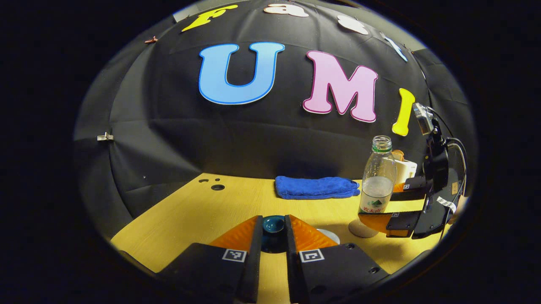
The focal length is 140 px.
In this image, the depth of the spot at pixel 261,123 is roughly 470 millimetres.
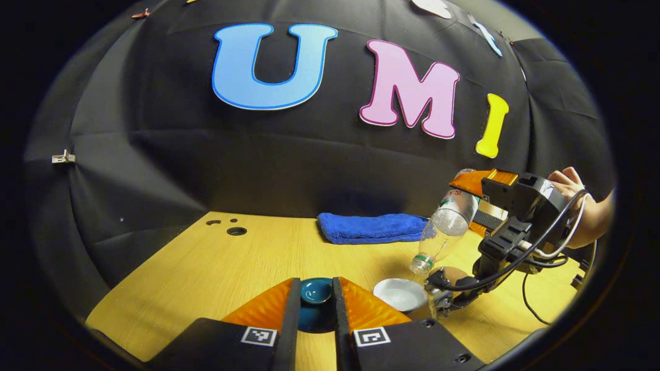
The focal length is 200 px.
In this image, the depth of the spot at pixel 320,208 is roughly 587 millimetres.
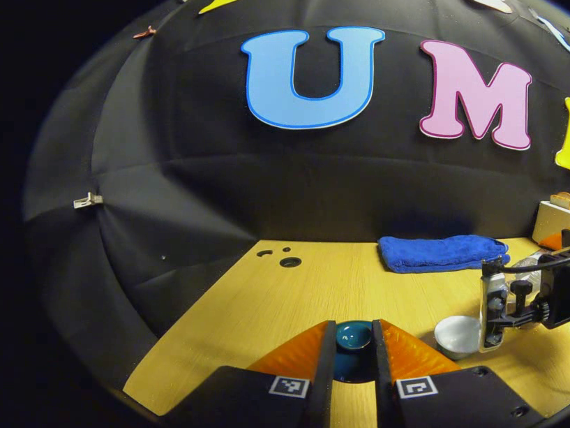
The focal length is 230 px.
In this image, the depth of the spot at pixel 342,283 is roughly 422 millimetres.
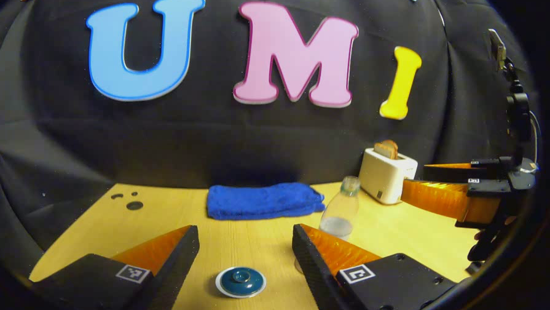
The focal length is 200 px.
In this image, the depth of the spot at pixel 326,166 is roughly 658 millimetres.
